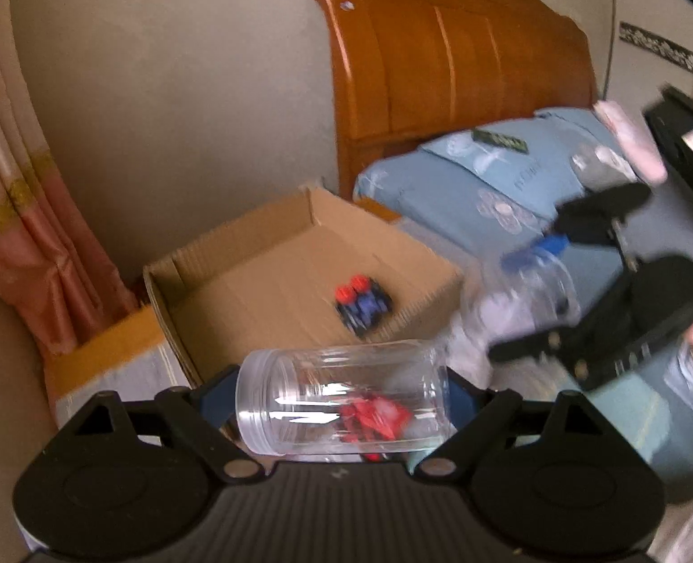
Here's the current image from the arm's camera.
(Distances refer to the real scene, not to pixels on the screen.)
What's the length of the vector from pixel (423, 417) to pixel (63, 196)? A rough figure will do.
71 centimetres.
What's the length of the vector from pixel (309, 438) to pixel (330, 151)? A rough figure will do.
99 centimetres.
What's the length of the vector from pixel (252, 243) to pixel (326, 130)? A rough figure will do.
66 centimetres.
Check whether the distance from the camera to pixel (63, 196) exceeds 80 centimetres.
No.
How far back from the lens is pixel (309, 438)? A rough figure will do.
12 centimetres.
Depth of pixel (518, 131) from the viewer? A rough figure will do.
86 centimetres.
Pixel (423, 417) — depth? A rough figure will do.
12 centimetres.
